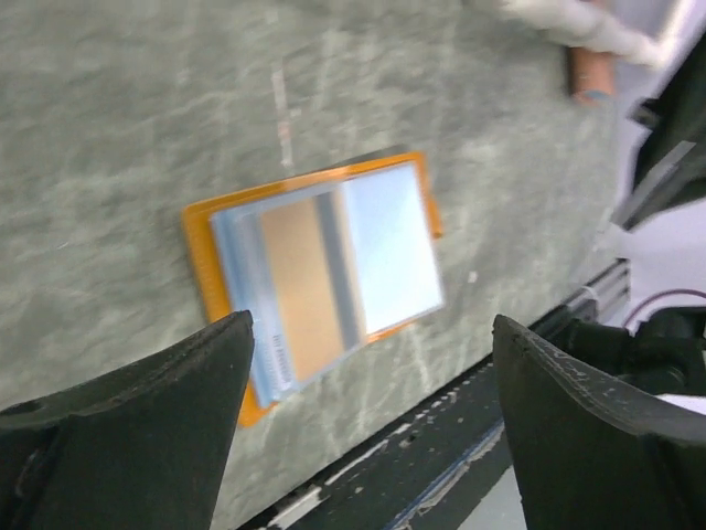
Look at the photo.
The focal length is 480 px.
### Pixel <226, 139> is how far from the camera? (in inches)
About 8.5in.

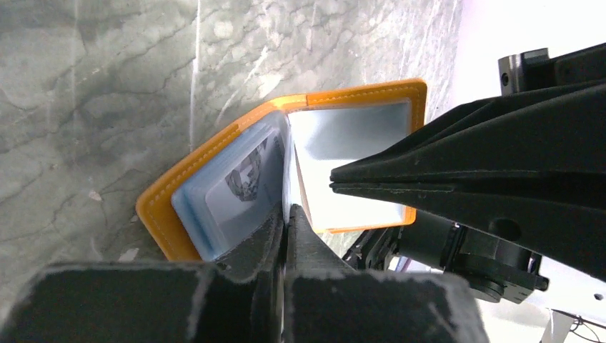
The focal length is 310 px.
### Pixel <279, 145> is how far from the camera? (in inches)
About 6.1in.

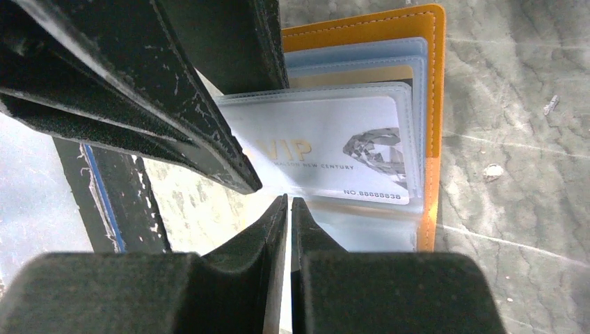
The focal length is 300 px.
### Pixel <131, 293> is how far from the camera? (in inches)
About 1.2in.

